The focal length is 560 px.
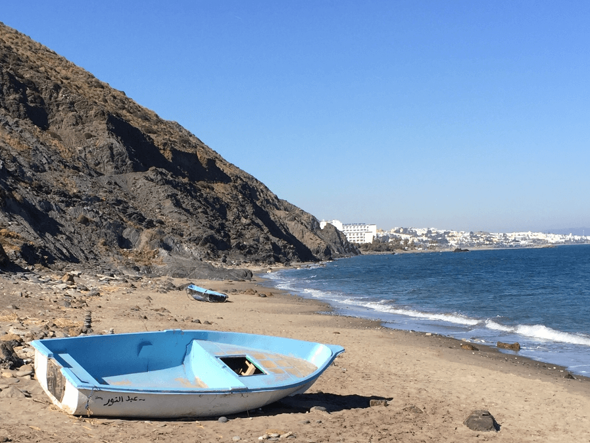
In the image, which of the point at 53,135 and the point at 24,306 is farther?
the point at 53,135

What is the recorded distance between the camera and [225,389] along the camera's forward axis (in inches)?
291

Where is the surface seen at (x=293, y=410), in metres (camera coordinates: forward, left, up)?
(8.63, 0.02, -2.90)

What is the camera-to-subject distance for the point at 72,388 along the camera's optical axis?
6807 millimetres

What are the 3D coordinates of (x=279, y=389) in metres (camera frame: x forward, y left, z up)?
(7.83, 0.22, -2.33)

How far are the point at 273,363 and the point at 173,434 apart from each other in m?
2.40

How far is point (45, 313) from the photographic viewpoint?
1460cm

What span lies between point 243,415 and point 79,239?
3118cm

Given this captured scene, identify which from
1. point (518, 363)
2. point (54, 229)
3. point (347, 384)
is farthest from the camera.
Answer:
point (54, 229)

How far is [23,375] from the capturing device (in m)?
8.37

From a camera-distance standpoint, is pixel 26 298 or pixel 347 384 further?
pixel 26 298

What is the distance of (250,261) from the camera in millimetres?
67368

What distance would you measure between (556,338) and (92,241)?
29.2 metres

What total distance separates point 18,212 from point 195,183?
38352 millimetres

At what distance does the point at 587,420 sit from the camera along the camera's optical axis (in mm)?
9128

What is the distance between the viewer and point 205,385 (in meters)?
8.69

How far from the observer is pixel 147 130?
71.4m

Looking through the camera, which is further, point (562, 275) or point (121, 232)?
point (562, 275)

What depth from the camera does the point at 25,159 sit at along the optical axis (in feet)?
143

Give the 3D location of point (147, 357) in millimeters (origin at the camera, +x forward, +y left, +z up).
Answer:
(9084, 2379, -2188)

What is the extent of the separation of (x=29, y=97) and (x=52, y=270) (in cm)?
3530

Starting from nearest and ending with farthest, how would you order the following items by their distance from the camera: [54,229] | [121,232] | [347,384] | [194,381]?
[194,381], [347,384], [54,229], [121,232]

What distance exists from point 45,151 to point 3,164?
35.2ft
